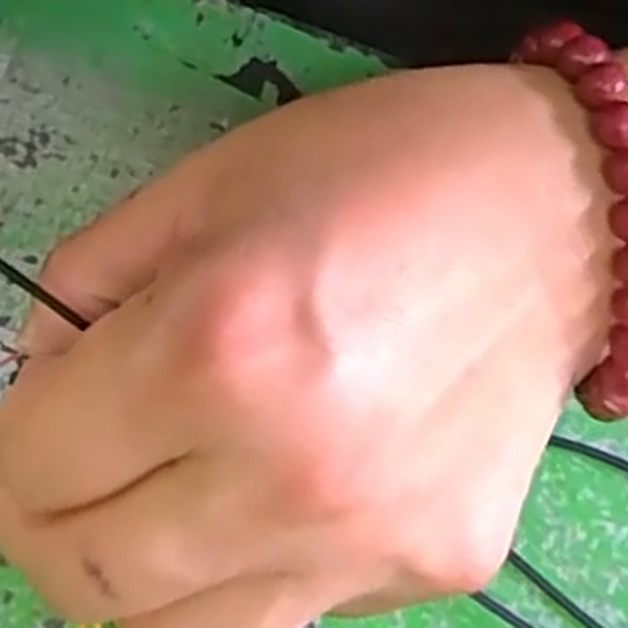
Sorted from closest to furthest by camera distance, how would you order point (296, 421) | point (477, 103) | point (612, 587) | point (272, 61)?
point (296, 421), point (477, 103), point (612, 587), point (272, 61)

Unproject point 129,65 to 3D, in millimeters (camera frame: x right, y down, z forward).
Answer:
(-41, -55, 216)

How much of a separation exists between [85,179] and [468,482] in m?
0.102

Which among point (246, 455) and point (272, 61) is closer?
point (246, 455)

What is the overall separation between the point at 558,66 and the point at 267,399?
80mm

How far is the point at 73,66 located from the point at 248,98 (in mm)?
39

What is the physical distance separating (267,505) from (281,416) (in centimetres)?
1.3

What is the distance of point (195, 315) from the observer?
13.8 centimetres

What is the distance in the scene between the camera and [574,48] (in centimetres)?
17.2

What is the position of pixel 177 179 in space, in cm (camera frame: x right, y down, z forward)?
(-2.4, -2.4, 17.7)

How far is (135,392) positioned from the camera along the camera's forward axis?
0.141 m

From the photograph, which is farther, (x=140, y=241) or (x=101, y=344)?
(x=140, y=241)

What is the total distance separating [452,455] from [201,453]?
4.0 centimetres

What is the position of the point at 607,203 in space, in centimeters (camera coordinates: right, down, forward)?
(4.7, -1.8, 16.6)

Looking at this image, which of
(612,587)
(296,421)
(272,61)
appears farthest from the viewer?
(272,61)

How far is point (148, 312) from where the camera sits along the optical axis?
142 millimetres

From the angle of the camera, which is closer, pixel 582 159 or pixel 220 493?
pixel 220 493

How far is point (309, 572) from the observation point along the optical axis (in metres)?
0.153

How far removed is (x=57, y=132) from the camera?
8.26 inches

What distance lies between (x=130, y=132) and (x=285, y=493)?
0.102 metres

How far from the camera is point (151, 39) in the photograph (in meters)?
0.219

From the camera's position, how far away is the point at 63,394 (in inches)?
5.76

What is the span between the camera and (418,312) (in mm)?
151
